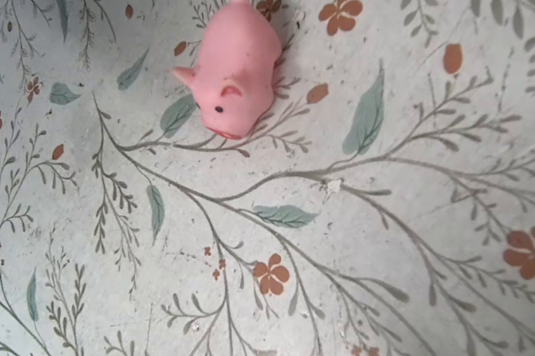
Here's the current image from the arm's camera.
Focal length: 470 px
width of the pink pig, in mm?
33 millimeters

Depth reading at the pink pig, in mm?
173 millimeters

